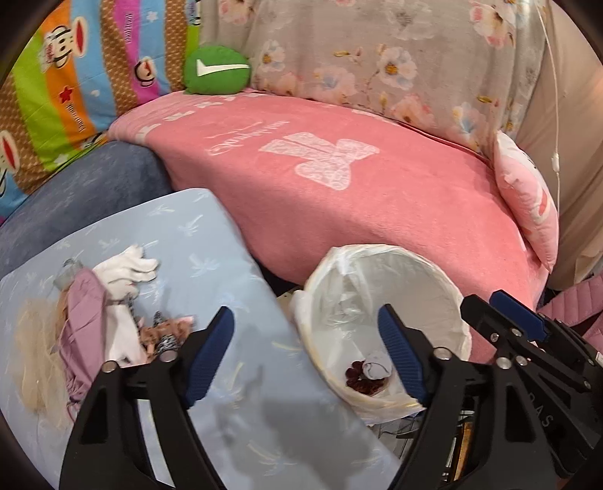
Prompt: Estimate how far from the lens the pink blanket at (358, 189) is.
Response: ~409mm

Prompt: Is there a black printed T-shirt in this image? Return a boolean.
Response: false

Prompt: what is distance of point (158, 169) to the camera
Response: ~608mm

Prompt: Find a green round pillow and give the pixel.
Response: (217, 70)

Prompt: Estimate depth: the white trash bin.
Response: ~330mm

